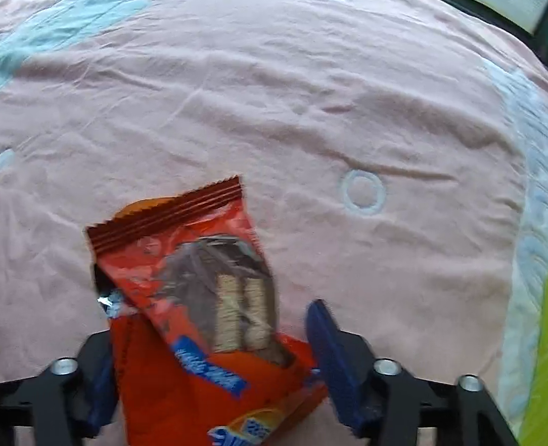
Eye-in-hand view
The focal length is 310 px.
Is the spot at pixel 207,40 less than 51 cm from the camera? True or false? Answer: True.
Which sits in front relative to the camera, the spot at pixel 203,211 or the spot at pixel 376,144? Answer: The spot at pixel 203,211.
Give me the direct distance from the spot at pixel 376,144 to the spot at pixel 207,40. Answer: About 15.4 cm.
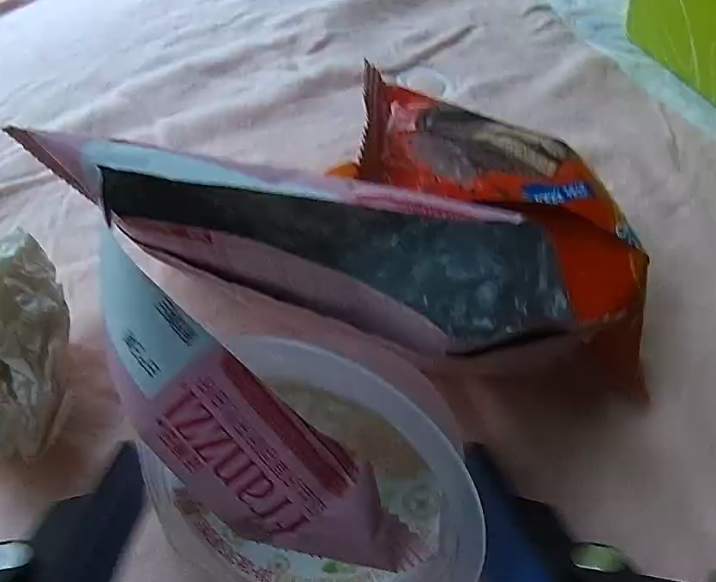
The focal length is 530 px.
Is the spot at pixel 343,57 less than 50 cm from the camera? True or false? Answer: True.
Which sits in front relative to the camera, the spot at pixel 16,373 or the spot at pixel 442,105? Answer: The spot at pixel 16,373.
Give me the direct distance from the spot at pixel 270,505 to the spot at pixel 343,57. Answer: About 21.5 cm.
